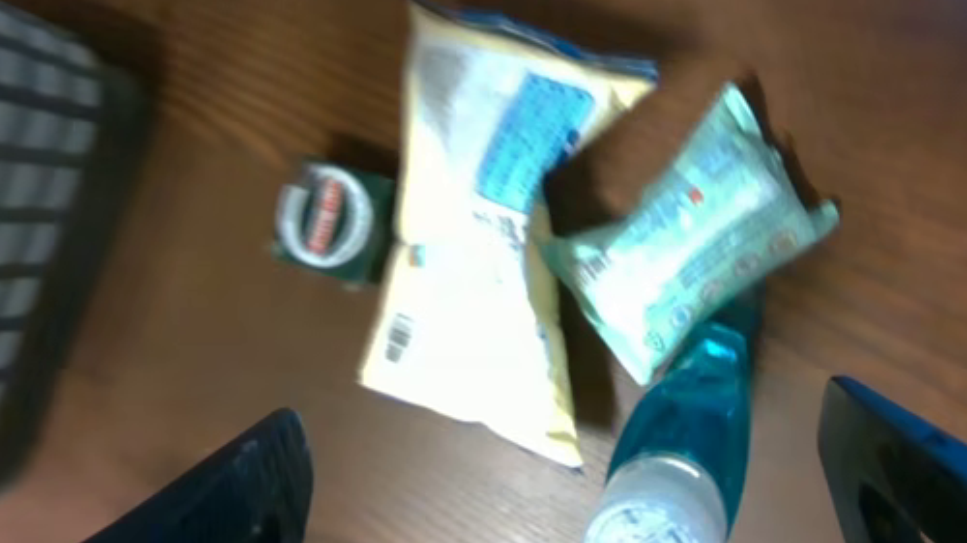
In image terms, is the bottle at pixel column 662, row 520 left of the end effector?
(A) No
(B) Yes
-> (A)
Please report the distance between the lens and the bottle at pixel column 662, row 520.
(A) 0.14 m
(B) 0.05 m
(C) 0.08 m
-> (A)
